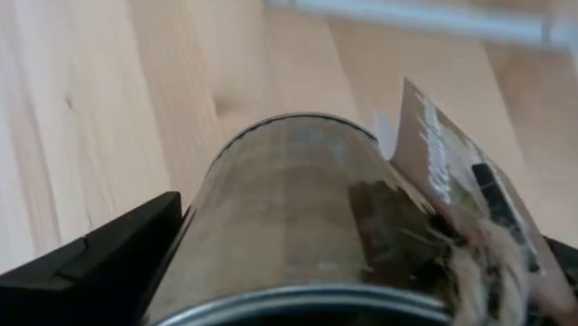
### Tell me the distance from the viewpoint to the point at (131, 53). (in cm) Answer in a sentence.
Relative to the camera, the point at (131, 53) sits at a depth of 26 centimeters.

### Which is farther out, the point at (95, 236) or the point at (217, 318)? Answer in a sentence.
Of the point at (95, 236) and the point at (217, 318), the one sitting further away is the point at (95, 236).

### Next, the distance between the point at (475, 104) and the point at (494, 30). (in cm) Answer in a sentence.
The Euclidean distance from the point at (475, 104) to the point at (494, 30) measures 5 centimeters.

### Would you say the point at (494, 30) lies more than 15 centimeters from where the camera is? Reply YES or NO.
YES.

### Please report the distance between the lens and the point at (185, 141). (in cm) Answer in a sentence.
Relative to the camera, the point at (185, 141) sits at a depth of 26 centimeters.

### depth from camera for the point at (475, 104)
(in cm) Answer in a sentence.
The point at (475, 104) sits 24 centimeters from the camera.

